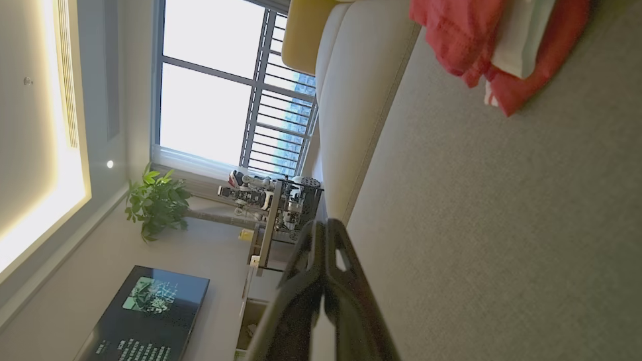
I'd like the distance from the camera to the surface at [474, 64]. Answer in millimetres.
206 millimetres.
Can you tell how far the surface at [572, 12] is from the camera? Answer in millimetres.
155 millimetres.
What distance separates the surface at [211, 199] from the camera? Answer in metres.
4.209 metres.
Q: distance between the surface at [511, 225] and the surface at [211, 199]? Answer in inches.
169.8 inches.
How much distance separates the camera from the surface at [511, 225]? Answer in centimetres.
17.8 centimetres.
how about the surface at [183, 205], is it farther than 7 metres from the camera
Nope.
